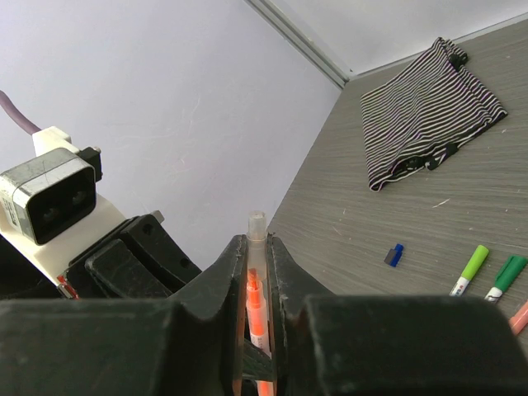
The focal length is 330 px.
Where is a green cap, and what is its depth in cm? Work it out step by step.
Location: (516, 263)
Opposite edges: (496, 287), (521, 256)
Span in the image = √((521 - 496)² + (287 - 256)²) = 40 px
Physical span ≈ 4.0 cm
Depth = focal length × physical span / span in the image = 330 × 4.0 / 40 = 33.0 cm
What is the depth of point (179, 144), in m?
0.765
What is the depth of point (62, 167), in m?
0.176
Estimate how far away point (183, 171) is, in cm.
77.5
